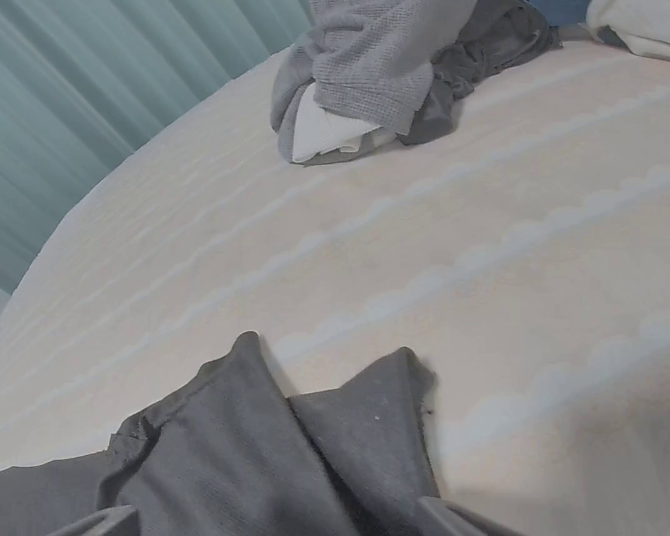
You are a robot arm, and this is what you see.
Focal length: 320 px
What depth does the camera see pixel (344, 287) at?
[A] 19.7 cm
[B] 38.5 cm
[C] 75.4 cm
[A] 19.7 cm
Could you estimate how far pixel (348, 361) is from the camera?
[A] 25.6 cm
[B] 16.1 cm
[B] 16.1 cm
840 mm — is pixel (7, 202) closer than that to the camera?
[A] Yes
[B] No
[B] No
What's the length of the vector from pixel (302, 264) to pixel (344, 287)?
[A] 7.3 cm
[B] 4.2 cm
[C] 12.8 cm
[B] 4.2 cm
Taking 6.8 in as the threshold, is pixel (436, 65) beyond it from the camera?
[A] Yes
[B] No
[A] Yes
